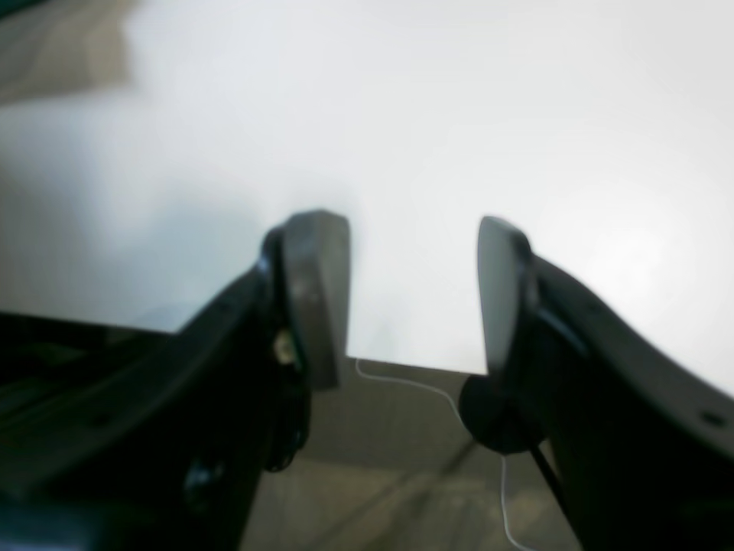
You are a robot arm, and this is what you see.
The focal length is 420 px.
(1) Depth to point (360, 350), please. Use centimeters.
Solution: 18.7 cm
(2) Tell me how far it is between point (441, 201) and point (104, 194). Use centimeters.
Solution: 14.5 cm
(3) how much behind point (638, 70) is point (104, 194)
Use centimeters.
Solution: 2.6 cm
(4) From where this photo was taken, how far away is point (441, 201)? Use centimeters.
Solution: 17.9 cm
(5) From where this photo was taken, how far away is point (367, 160)? Use centimeters.
Solution: 18.1 cm
